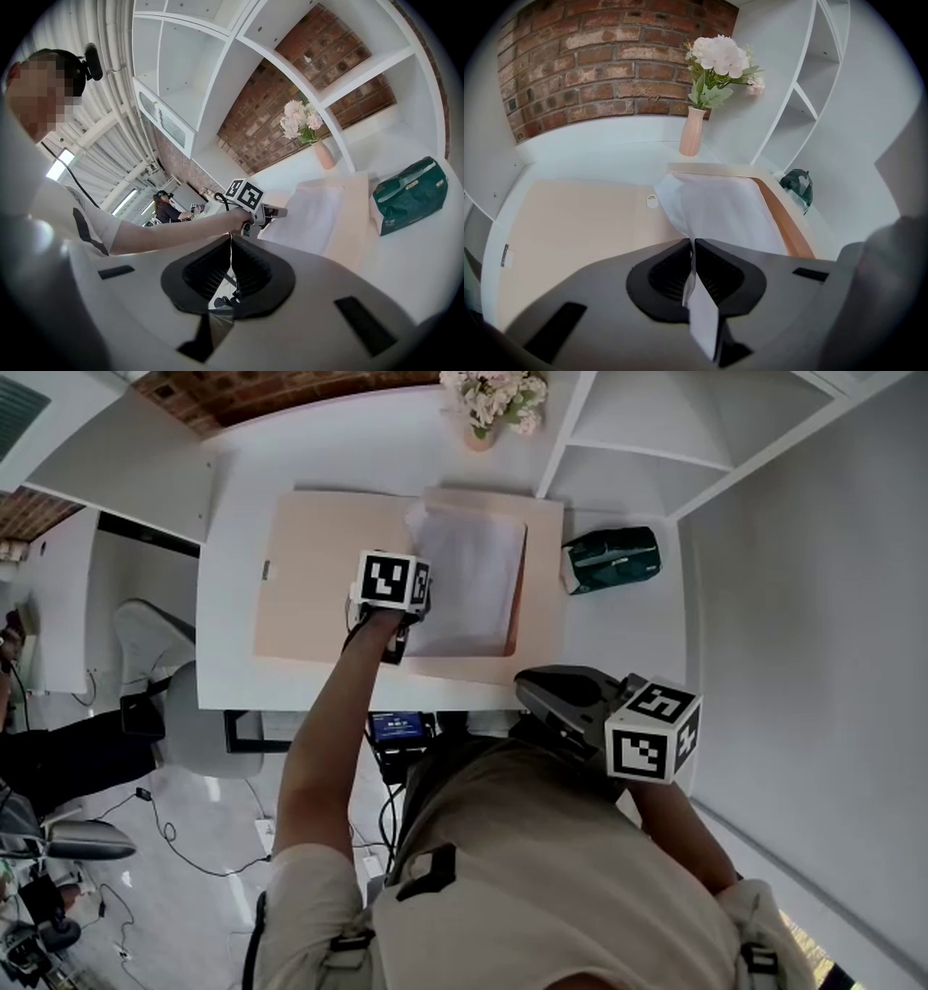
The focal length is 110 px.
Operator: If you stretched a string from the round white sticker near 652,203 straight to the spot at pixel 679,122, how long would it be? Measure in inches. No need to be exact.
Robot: 11 inches
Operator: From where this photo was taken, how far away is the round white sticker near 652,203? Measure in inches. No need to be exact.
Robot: 7 inches
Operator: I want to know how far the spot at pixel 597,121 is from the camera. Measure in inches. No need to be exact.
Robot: 9 inches
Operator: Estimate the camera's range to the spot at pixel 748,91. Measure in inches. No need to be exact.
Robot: 7 inches
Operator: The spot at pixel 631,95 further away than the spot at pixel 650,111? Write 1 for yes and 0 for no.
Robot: 0
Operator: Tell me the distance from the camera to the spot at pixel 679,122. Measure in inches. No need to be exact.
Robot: 13 inches
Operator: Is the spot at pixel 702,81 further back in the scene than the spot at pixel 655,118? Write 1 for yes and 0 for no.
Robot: 0
